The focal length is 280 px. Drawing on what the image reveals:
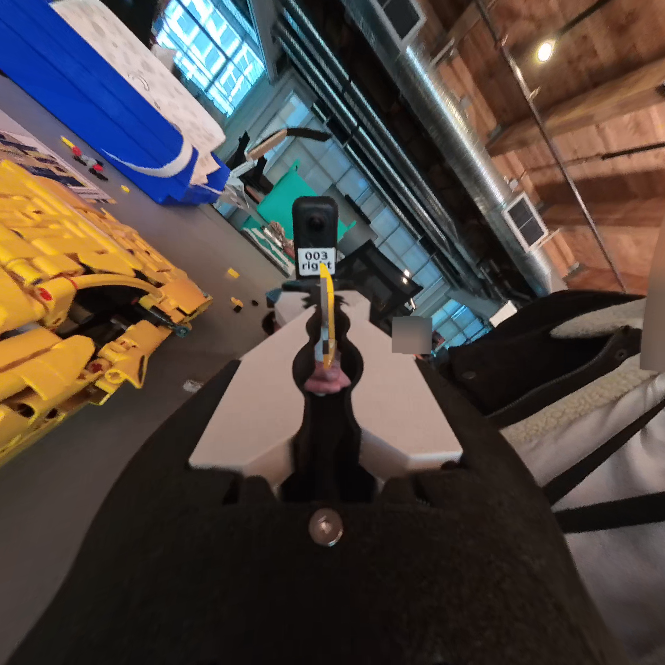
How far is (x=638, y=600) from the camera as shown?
17.4 centimetres

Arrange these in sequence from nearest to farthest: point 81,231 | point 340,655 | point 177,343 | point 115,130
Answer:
1. point 340,655
2. point 81,231
3. point 177,343
4. point 115,130

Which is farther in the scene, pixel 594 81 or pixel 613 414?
pixel 594 81

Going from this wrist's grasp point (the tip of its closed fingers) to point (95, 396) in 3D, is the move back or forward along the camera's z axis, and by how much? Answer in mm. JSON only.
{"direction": "back", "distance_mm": 20}

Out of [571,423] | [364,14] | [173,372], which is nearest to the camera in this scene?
[173,372]

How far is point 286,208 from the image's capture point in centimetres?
133.7

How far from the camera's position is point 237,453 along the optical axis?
2.59 inches

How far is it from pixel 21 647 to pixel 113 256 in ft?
0.46

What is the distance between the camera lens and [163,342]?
0.22 meters

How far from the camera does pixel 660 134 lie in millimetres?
2301

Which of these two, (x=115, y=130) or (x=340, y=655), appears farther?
(x=115, y=130)

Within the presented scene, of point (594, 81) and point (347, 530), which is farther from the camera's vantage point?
point (594, 81)

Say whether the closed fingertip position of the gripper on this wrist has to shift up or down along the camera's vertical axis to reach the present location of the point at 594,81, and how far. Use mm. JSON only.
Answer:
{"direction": "up", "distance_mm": 2181}

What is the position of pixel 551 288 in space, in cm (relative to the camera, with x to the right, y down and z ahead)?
(308.2, -61.6, 392.6)

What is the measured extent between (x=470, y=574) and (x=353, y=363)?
0.217ft

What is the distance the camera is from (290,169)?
1.35m

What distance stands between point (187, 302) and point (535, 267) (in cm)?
465.9

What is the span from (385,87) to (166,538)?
5.81m

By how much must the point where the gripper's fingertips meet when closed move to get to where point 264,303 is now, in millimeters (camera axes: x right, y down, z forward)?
(-114, -35, 315)

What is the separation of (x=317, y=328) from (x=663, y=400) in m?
0.32

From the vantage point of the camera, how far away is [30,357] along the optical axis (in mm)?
96

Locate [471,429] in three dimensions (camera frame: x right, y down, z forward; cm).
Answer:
(3.6, 2.5, 7.2)

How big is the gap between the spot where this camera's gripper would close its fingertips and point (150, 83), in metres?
0.59

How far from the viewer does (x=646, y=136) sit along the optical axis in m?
2.39

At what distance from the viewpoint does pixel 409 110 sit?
13.922 ft

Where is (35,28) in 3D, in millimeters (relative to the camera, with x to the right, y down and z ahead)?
(-353, -360, 331)

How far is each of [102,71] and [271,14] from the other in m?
6.39
